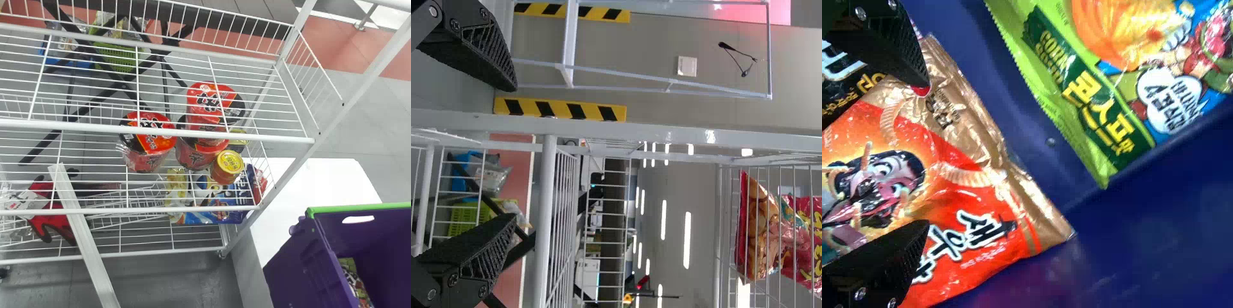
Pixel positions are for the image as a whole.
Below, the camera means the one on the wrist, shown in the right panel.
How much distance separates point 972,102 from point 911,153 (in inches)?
1.96

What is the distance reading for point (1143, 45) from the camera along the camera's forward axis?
14.8cm

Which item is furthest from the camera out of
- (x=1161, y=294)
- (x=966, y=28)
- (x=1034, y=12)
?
(x=966, y=28)

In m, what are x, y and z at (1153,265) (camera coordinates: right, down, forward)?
(0.064, 0.059, 0.130)

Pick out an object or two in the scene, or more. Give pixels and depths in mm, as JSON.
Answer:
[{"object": "black bag", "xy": [837, 86], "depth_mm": 158}, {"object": "orange bag", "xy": [951, 186], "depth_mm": 163}, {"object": "green bag", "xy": [1098, 95], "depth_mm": 156}]

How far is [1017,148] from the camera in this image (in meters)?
0.211

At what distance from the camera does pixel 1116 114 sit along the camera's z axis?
0.528 ft

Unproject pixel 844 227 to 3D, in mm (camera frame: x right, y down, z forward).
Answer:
(-118, 48, 158)

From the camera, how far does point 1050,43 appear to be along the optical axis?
152mm

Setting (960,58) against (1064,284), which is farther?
(960,58)

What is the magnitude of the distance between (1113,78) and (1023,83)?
0.246 feet

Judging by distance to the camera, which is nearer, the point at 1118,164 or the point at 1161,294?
the point at 1161,294

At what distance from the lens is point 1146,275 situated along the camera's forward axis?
127 mm

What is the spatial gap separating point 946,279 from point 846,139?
0.376 ft

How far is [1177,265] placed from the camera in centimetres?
12.4

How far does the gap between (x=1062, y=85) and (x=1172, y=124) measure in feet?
0.256

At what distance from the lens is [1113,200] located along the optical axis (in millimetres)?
195

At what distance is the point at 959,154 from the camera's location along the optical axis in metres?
0.161
